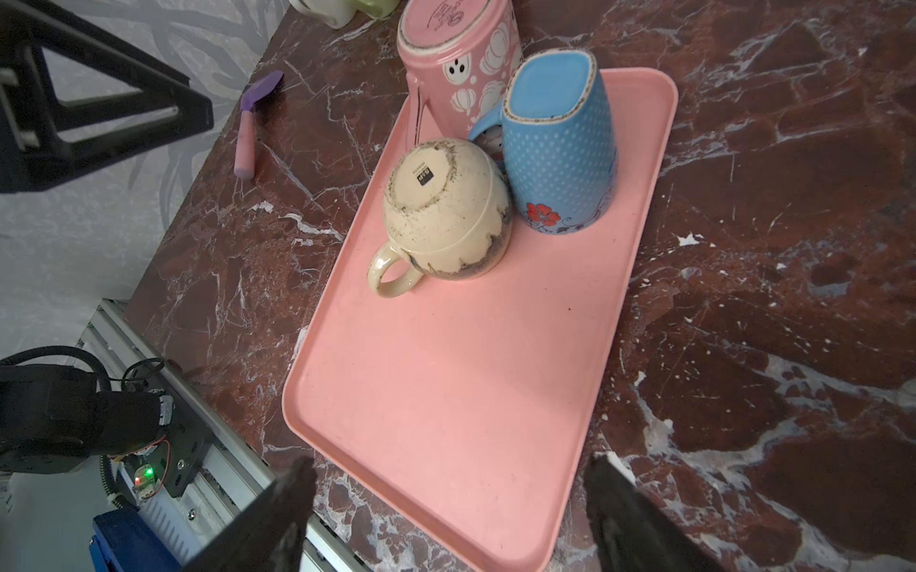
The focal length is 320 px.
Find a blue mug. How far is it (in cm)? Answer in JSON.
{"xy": [551, 114], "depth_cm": 18.1}
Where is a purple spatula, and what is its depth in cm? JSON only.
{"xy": [265, 84], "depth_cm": 52.1}
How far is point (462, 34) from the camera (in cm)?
21.0
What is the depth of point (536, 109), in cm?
18.6
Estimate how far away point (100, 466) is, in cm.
41.2
